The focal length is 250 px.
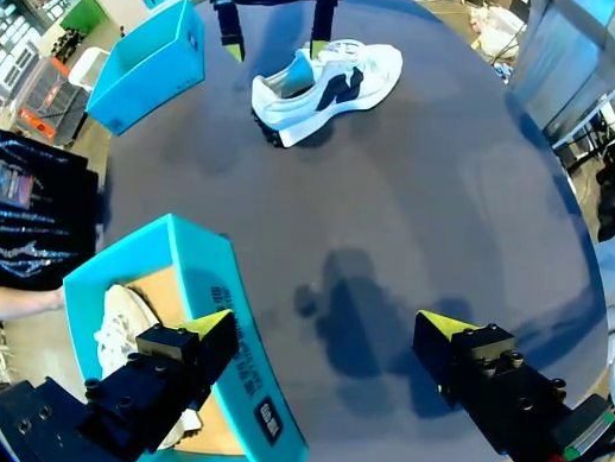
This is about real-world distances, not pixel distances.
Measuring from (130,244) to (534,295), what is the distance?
0.588 m

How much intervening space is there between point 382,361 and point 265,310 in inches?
7.08

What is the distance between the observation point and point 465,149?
0.343m

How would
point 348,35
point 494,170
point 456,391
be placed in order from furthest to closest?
point 348,35
point 494,170
point 456,391

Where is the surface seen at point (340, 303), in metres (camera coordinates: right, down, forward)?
(0.043, 0.099, 0.330)

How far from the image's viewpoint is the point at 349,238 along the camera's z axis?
0.347 metres

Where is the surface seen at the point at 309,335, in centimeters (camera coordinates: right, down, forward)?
(0.1, 14.4, 32.7)

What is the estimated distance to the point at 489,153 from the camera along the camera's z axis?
33.3cm

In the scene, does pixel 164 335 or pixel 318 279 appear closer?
pixel 164 335

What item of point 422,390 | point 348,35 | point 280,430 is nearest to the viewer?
point 280,430

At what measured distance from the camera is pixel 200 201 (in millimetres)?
405

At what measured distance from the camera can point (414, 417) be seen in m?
0.269

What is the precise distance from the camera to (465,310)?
0.293m

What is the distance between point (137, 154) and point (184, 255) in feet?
1.340

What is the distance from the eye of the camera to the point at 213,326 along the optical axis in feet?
0.308

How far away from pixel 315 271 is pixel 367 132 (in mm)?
235

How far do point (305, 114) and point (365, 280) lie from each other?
0.832ft

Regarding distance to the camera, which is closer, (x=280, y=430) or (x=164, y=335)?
(x=164, y=335)

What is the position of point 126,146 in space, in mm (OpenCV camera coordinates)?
(-466, -205, 491)

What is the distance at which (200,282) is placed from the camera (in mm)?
254

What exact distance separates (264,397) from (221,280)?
15.9cm

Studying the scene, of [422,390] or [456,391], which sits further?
[422,390]

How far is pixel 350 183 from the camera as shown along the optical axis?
1.194 ft
